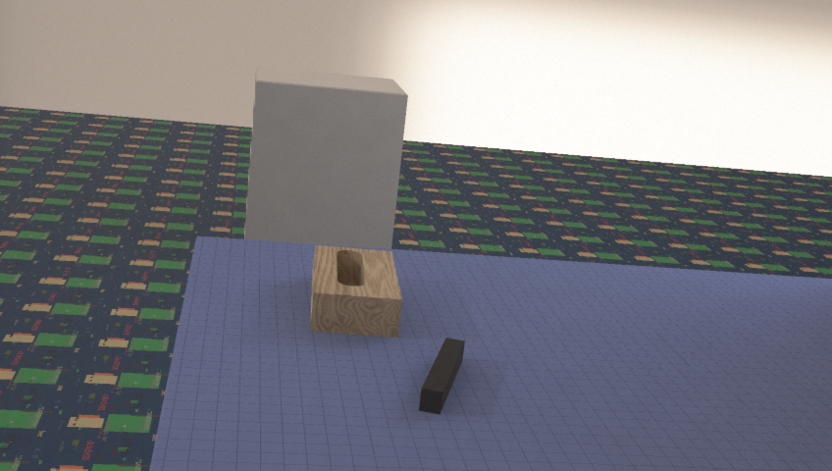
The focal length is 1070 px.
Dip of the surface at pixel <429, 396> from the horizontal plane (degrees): 90
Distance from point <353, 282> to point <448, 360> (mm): 273
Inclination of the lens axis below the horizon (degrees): 15
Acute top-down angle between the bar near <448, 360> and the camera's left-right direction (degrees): 79
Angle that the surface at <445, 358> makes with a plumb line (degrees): 90
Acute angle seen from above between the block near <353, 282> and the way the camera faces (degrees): 7
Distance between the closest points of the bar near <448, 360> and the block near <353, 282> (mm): 61
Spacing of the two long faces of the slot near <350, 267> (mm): 29
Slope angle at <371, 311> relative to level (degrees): 90
